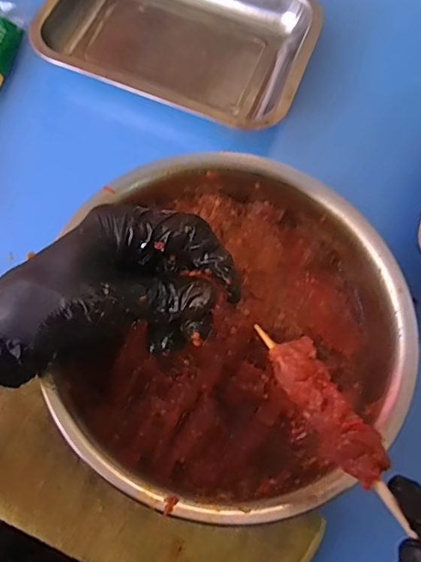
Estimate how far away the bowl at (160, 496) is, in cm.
34.5
